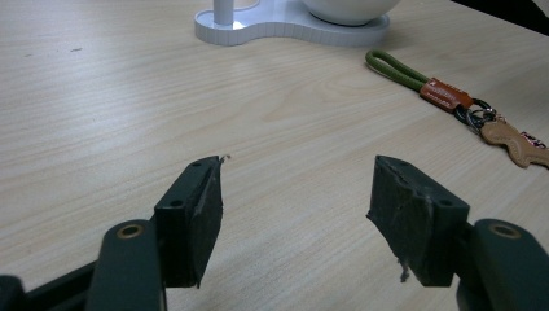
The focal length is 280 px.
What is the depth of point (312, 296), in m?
0.119
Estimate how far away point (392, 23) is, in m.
0.385
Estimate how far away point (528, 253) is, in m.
0.056
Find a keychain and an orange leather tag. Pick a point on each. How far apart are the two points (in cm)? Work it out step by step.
Keychain: at (527, 148), depth ≈ 20.4 cm
Orange leather tag: at (439, 93), depth ≈ 23.9 cm
Offset in the image plane ≈ 6.5 cm
Depth offset = 23.9 - 20.4 = 3.5 cm
Distance = √(offset in the image plane² + depth offset²) = √(6.5² + 3.5²) = 7.4 cm
